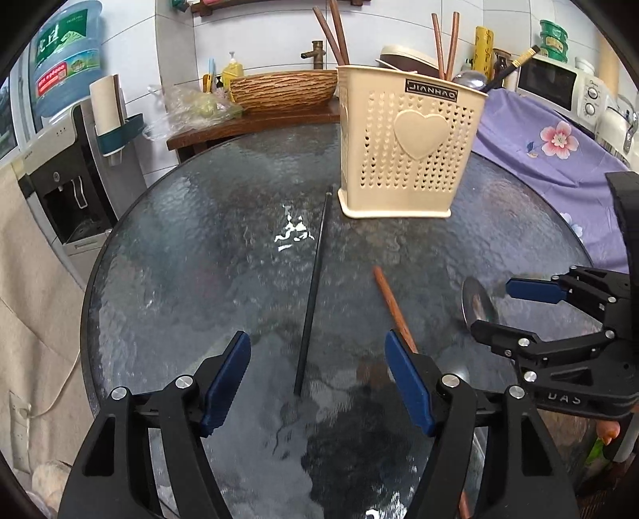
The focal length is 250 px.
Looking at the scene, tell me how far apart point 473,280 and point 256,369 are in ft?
0.65

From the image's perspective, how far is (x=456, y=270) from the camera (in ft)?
0.67

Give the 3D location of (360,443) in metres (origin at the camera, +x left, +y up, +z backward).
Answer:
(-0.024, -0.102, -0.115)

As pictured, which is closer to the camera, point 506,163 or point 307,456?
point 307,456

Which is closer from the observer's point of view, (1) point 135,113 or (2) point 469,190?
(2) point 469,190

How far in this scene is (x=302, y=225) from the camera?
252mm

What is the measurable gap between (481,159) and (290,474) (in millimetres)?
640

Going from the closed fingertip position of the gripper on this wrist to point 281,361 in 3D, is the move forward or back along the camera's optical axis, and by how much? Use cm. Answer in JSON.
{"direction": "forward", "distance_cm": 2.2}

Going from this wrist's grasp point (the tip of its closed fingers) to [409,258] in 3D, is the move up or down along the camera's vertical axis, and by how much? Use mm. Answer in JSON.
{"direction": "up", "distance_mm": 45}

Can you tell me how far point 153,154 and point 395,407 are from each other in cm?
97.6

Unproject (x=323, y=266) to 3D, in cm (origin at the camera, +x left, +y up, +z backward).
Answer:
(-0.4, 0.2, -21.1)

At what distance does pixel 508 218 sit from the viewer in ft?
0.90

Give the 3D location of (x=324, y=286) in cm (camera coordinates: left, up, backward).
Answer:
(-0.5, -1.4, -19.7)

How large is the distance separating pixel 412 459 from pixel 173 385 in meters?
0.13

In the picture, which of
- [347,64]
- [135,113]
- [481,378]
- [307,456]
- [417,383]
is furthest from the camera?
[135,113]

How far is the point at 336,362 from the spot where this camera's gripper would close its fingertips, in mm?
36

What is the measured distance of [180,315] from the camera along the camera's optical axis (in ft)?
0.57

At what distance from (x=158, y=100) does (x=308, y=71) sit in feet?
1.63

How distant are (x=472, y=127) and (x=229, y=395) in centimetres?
28.0

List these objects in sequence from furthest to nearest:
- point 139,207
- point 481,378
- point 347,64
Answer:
point 139,207 → point 347,64 → point 481,378

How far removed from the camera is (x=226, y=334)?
16.6 cm

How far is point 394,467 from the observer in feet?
0.34

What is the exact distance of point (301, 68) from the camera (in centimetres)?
83.2

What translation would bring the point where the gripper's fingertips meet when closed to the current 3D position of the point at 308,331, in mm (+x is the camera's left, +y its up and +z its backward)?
(7, -9, -37)

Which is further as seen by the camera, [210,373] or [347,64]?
[347,64]

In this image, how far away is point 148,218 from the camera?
0.28m

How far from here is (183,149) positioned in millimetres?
688
